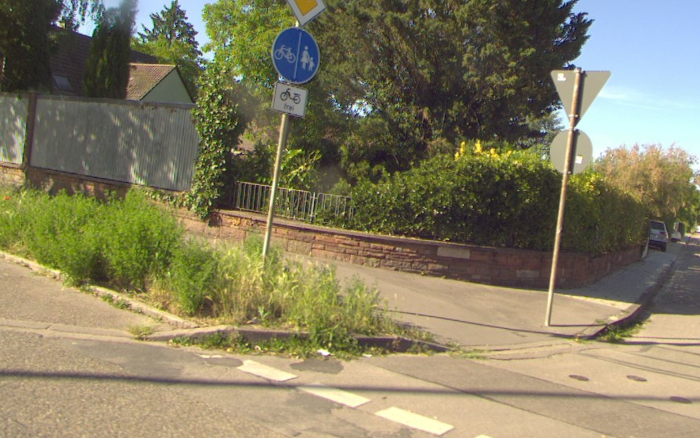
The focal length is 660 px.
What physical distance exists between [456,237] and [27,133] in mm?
10481

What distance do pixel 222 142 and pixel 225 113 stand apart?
501mm

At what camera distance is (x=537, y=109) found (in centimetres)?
2662

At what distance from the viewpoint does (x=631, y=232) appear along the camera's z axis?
19.7 meters

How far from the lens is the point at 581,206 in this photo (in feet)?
38.2

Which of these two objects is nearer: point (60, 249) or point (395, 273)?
point (60, 249)

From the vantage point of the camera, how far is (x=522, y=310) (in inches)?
363

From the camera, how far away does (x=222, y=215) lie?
11.7m

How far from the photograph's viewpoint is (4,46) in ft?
59.2

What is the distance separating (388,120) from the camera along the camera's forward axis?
2618cm

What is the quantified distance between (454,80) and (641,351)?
58.9ft

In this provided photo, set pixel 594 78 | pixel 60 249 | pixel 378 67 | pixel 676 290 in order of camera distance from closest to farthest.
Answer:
pixel 60 249, pixel 594 78, pixel 676 290, pixel 378 67

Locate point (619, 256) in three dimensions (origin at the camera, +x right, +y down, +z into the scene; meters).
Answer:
(7.30, 0.98, 17.22)

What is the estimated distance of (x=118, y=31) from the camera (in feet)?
49.0

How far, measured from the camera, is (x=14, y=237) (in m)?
8.31

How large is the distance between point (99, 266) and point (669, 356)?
6827 millimetres

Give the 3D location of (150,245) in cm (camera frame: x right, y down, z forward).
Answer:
(-207, 27, 713)

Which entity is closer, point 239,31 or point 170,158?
point 170,158

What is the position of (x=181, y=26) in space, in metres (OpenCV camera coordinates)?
(-19.96, -22.12, 79.76)

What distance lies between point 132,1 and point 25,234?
8.58 metres

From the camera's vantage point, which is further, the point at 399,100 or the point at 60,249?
the point at 399,100

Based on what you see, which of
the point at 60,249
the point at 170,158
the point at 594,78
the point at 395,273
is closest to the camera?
the point at 60,249

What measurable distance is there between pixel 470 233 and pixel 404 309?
9.75ft
